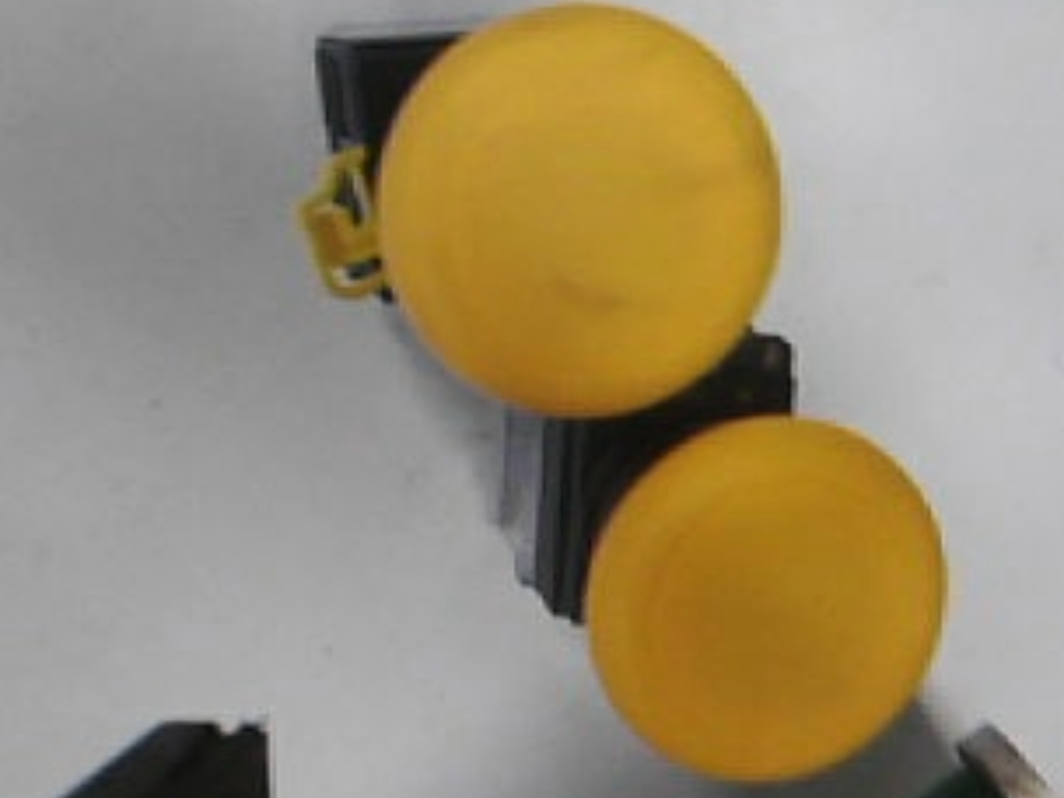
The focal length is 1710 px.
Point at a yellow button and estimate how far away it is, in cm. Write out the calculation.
Location: (768, 572)
Edge pixels: (635, 729), (897, 467)
Size in pixels = √((897 - 635)² + (729 - 467)²) = 371 px
Real size ≈ 3.8 cm
Depth = focal length × real size / size in pixels = 1710 × 3.8 / 371 = 17.5 cm
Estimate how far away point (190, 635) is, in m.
0.23
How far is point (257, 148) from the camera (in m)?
0.22
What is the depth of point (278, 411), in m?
0.23
